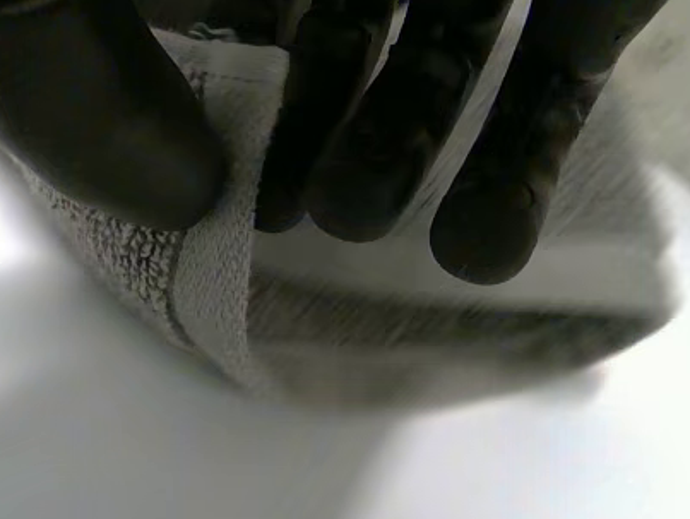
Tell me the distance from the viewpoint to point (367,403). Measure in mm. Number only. 168
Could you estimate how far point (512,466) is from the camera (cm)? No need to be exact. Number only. 18
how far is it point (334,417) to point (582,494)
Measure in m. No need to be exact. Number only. 0.07
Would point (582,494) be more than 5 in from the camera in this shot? Yes.
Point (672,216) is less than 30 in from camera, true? Yes.
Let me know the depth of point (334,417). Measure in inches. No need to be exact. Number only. 6
